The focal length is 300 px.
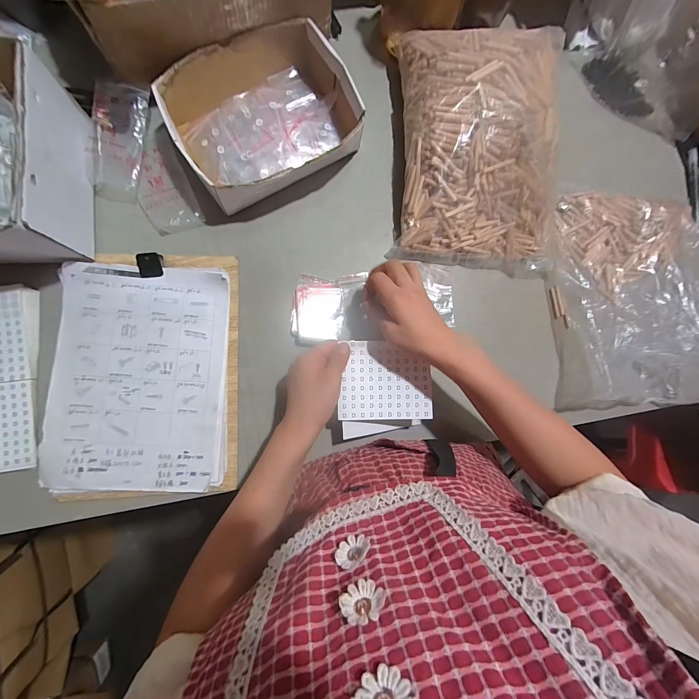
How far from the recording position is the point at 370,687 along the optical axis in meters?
0.148

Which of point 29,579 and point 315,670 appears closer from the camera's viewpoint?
point 315,670

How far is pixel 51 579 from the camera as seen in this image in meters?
0.842

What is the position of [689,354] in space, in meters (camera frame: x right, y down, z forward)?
(0.530, 0.007, 0.471)

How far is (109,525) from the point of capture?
109.8cm

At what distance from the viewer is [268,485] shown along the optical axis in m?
0.323

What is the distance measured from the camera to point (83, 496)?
0.386 meters

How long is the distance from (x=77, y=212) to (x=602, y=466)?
0.683m

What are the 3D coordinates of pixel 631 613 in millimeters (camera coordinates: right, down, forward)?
(137, 128, 147)

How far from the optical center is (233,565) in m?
0.305

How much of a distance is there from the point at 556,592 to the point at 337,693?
0.409 ft

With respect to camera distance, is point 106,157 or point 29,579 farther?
point 29,579

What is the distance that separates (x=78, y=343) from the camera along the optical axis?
38.8cm

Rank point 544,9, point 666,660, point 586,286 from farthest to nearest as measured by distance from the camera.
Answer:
point 544,9 > point 586,286 > point 666,660

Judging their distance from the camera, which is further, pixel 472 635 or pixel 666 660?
pixel 472 635

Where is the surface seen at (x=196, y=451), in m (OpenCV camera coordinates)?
(-0.204, 0.135, 0.403)

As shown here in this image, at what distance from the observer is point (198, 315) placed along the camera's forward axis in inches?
16.39

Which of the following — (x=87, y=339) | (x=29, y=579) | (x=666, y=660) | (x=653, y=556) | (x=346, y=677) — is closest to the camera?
(x=666, y=660)

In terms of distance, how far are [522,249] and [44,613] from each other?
1417mm

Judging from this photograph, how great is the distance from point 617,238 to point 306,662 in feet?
2.245

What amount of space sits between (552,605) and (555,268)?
466 millimetres

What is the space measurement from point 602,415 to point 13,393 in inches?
36.39

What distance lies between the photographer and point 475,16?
0.502 meters
